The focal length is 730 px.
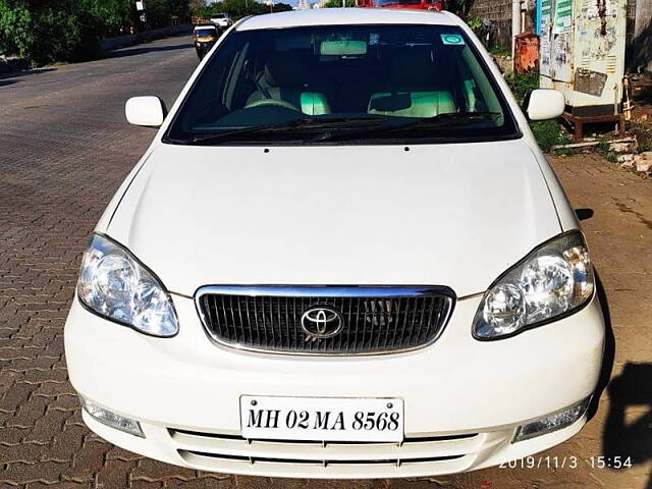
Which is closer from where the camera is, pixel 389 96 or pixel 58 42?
pixel 389 96

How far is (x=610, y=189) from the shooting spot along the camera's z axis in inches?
269

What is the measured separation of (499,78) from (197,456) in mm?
2289

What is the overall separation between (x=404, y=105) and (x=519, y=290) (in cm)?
153

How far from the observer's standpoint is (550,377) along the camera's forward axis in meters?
2.28

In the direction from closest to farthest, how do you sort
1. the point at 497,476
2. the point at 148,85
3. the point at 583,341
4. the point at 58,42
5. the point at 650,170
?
the point at 583,341 → the point at 497,476 → the point at 650,170 → the point at 148,85 → the point at 58,42

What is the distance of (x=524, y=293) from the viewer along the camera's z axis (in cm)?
238

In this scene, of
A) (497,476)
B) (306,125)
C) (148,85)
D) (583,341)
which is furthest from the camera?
(148,85)

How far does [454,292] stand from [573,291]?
445 mm

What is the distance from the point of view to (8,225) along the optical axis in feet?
21.3

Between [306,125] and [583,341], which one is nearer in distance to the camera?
[583,341]

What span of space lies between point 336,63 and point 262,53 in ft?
1.45

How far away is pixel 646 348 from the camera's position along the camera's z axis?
3.71 m

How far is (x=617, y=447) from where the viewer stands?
9.66 feet

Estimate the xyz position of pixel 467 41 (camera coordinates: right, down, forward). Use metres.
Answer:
(0.74, -1.07, 3.85)

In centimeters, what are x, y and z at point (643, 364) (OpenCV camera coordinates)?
(155, 58, 357)

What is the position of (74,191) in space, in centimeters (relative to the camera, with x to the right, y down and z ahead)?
(-266, -57, 777)

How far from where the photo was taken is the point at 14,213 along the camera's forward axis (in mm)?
6941

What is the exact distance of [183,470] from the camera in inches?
115

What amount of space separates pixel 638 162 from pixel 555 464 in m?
5.49

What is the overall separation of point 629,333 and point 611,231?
1.88 metres

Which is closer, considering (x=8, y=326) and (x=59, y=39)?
(x=8, y=326)

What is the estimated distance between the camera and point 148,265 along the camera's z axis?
96.3 inches
